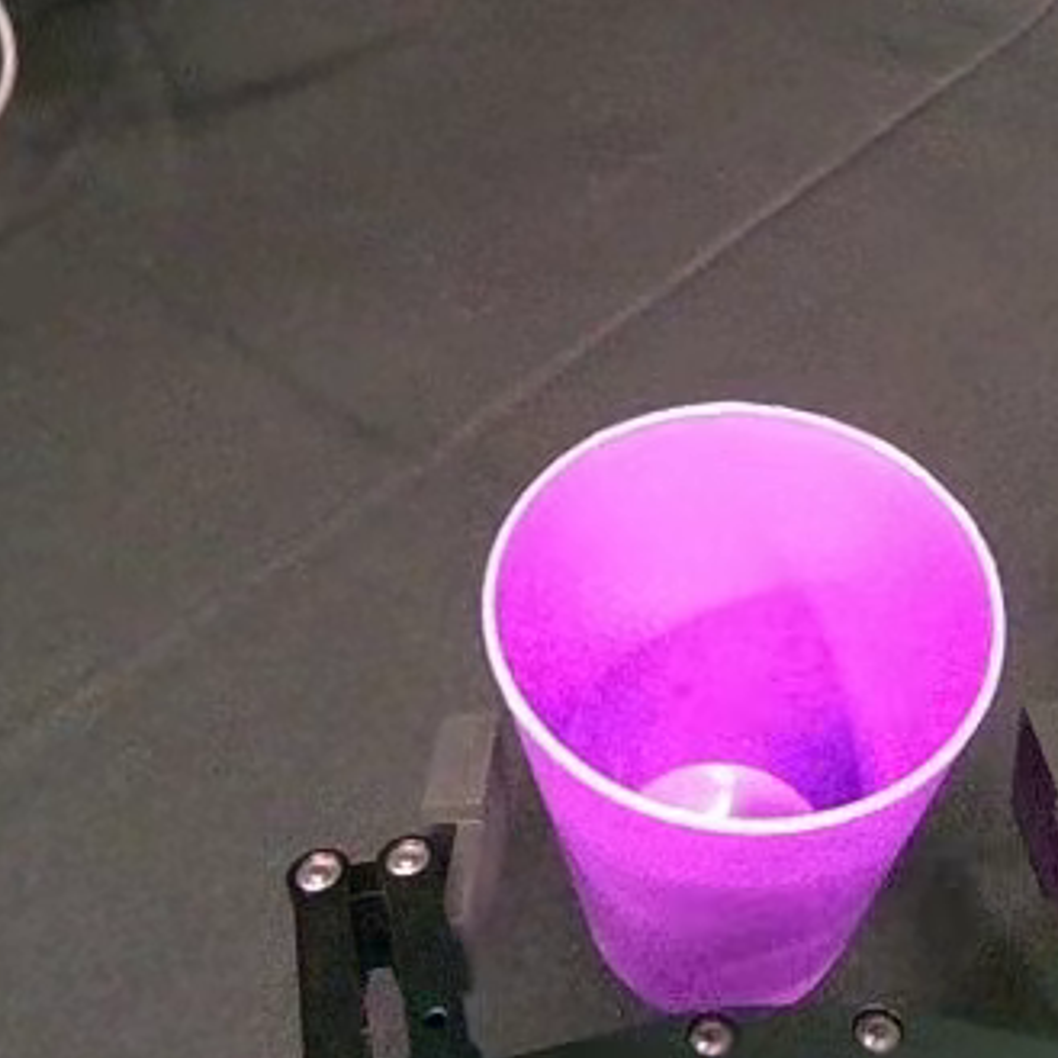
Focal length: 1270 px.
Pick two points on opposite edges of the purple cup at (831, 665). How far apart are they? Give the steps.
Real span ≈ 6.1 cm
Opposite edges: (536, 776), (1003, 601)
Apparent span = √((1003 - 536)² + (776 - 601)²) = 499 px
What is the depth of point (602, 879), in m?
0.163
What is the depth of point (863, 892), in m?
0.162
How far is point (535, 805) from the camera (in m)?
0.221
